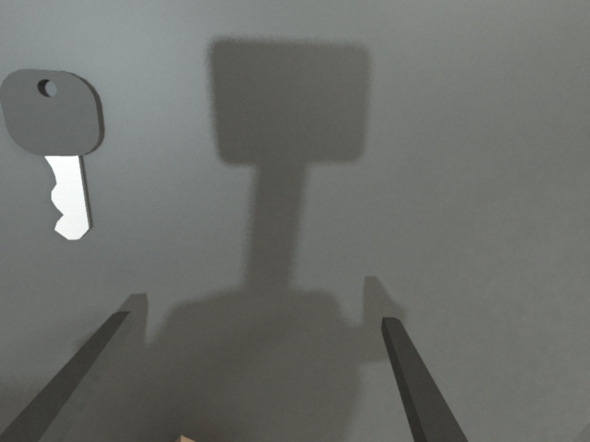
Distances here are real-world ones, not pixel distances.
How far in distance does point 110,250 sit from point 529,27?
0.473 feet

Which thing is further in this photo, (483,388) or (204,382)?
(483,388)

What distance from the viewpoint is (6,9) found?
3.14 inches

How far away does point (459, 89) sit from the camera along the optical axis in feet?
0.37

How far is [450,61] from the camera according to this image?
108 mm

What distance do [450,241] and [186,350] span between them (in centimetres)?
10.3

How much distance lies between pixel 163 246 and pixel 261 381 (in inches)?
2.61

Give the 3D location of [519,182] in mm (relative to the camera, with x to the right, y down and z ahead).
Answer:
(82, -14, 130)

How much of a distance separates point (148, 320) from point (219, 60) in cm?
8.2

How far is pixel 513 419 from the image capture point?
184mm

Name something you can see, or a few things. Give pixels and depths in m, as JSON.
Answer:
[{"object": "key", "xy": [56, 134], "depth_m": 0.088}]

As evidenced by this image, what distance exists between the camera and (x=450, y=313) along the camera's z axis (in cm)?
14.6

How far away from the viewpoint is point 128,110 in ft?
0.30

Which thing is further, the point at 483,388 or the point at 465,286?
the point at 483,388

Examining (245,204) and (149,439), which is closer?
(245,204)

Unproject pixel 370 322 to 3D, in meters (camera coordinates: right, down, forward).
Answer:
(0.029, 0.040, 0.138)

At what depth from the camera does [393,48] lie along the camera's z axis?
0.10m

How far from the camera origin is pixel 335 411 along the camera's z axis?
151 millimetres
